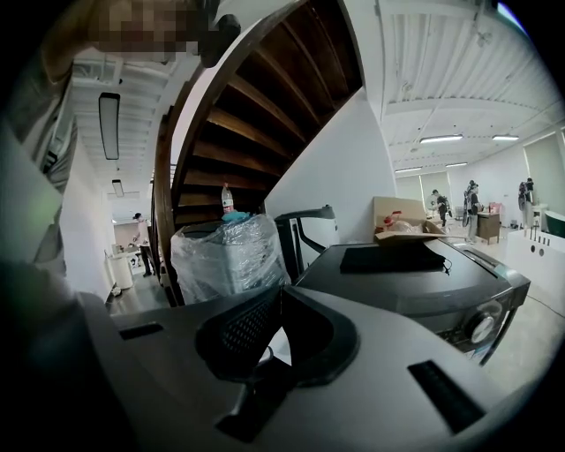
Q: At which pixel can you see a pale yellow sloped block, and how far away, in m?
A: Not found
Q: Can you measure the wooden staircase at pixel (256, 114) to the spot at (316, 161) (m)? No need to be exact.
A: 0.9
